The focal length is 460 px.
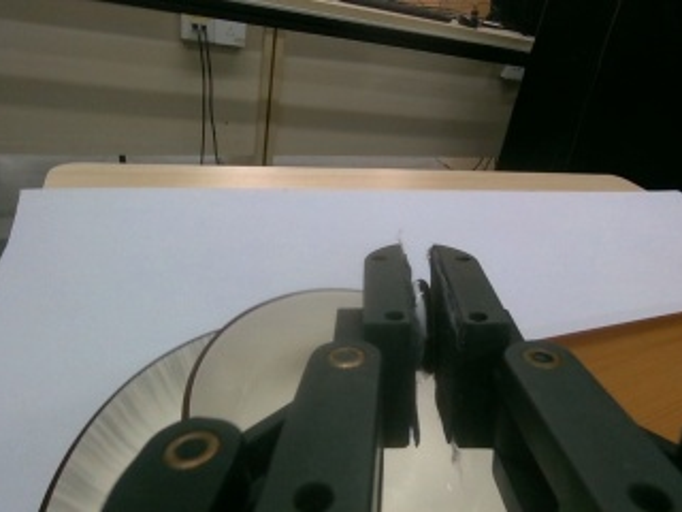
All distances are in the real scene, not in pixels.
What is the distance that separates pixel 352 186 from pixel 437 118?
1.262 metres

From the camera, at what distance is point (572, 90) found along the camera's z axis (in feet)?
4.348

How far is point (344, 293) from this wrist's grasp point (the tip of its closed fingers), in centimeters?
9.2

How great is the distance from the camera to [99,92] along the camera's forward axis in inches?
49.06

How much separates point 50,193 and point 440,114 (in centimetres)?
148.1

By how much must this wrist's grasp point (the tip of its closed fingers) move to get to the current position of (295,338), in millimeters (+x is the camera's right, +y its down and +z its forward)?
(-36, 25, 76)

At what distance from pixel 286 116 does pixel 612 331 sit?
4.326 feet

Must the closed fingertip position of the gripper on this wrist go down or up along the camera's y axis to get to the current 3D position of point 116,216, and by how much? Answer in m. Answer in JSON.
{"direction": "up", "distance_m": 0.036}

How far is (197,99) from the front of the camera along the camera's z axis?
133.3 centimetres

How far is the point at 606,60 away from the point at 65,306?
5.032ft

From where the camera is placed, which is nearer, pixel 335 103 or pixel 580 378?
pixel 580 378

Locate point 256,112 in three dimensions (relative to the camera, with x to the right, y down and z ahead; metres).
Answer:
(-0.252, -0.436, 1.421)

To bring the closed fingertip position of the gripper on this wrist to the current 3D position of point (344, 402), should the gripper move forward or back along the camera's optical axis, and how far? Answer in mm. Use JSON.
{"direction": "back", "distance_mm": 50}

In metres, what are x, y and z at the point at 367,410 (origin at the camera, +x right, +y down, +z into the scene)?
(0.004, 0.020, 0.060)

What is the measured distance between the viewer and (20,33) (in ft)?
3.702

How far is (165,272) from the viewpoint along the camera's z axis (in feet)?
0.996

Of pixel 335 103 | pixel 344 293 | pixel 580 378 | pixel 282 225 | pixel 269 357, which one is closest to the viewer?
pixel 580 378

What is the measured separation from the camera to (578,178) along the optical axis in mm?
671

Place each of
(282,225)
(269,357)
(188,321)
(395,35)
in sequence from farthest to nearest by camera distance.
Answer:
(395,35)
(282,225)
(188,321)
(269,357)

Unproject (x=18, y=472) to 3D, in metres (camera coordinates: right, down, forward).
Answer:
(-0.126, 0.085, 0.189)

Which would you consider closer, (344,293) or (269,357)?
(269,357)

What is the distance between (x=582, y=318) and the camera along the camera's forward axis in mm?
333

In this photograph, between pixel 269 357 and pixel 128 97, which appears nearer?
pixel 269 357

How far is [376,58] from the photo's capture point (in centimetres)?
146.5

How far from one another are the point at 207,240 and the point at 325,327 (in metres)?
0.177

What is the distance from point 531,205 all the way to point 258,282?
33.5 centimetres

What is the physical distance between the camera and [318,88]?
1.463 m
